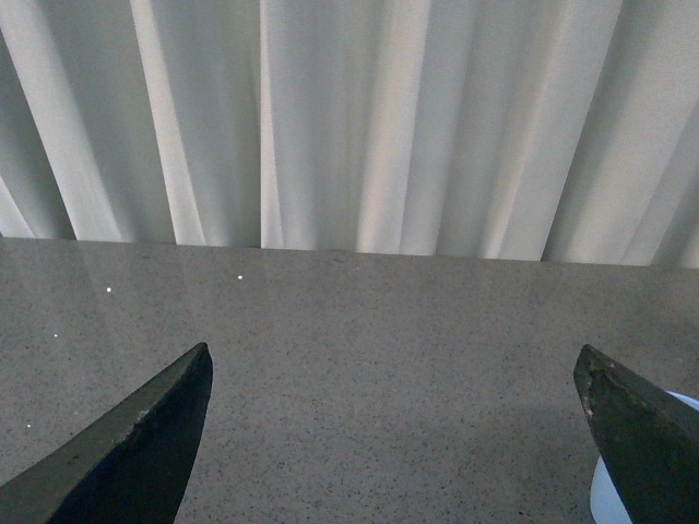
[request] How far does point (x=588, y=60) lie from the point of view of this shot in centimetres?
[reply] 50.1
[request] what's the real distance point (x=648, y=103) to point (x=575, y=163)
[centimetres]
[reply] 10.5
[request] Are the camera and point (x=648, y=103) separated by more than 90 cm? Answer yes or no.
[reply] no
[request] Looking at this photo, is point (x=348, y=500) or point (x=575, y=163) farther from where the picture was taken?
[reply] point (x=575, y=163)
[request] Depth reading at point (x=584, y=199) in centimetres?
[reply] 62.2
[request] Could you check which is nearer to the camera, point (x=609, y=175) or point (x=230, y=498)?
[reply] point (x=230, y=498)
